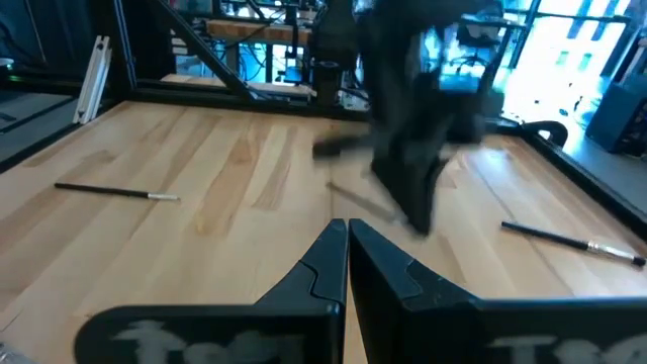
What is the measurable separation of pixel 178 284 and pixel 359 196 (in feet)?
0.702

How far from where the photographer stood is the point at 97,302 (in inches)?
9.46

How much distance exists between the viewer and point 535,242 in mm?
344

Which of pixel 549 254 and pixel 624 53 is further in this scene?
pixel 624 53

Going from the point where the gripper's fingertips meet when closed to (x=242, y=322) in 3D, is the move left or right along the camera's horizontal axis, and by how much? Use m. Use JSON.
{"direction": "left", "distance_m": 0.019}

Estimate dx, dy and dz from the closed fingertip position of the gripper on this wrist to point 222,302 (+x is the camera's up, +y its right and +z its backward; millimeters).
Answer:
(-76, -86, -141)

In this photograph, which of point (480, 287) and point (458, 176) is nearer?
point (480, 287)

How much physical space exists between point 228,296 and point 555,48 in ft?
16.462

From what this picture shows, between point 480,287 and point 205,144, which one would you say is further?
point 205,144

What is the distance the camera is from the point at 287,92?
2.085ft

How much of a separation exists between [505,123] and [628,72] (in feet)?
12.008

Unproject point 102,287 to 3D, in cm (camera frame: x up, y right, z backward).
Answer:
(-8.4, -16.9, -25.1)

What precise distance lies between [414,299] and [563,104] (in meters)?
4.260

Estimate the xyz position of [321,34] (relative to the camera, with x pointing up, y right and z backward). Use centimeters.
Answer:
(22.1, 0.1, -50.3)

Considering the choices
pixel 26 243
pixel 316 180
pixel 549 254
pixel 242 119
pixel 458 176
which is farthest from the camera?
pixel 242 119

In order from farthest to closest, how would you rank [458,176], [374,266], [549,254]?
[458,176] → [549,254] → [374,266]

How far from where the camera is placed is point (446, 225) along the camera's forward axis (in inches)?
13.94

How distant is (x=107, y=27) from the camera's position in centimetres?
51.9

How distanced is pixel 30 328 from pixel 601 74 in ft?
16.329

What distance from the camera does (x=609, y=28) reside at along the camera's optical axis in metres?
3.629

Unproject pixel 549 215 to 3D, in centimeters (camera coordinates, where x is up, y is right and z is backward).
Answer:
(-4.4, 27.2, -38.8)

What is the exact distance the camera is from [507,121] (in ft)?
2.006

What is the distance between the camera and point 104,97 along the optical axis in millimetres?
565

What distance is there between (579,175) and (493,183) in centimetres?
13.3

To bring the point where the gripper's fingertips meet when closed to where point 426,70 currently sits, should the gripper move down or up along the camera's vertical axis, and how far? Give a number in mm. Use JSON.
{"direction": "up", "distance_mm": 101}

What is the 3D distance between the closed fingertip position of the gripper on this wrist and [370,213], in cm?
25.7

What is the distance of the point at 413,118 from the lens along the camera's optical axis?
0.828ft
